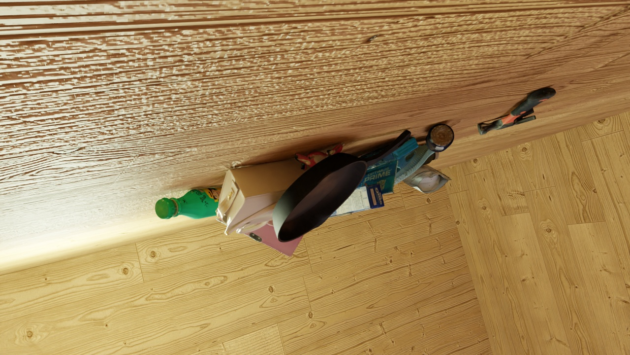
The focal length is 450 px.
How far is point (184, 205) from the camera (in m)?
0.988
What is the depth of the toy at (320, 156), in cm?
89.3
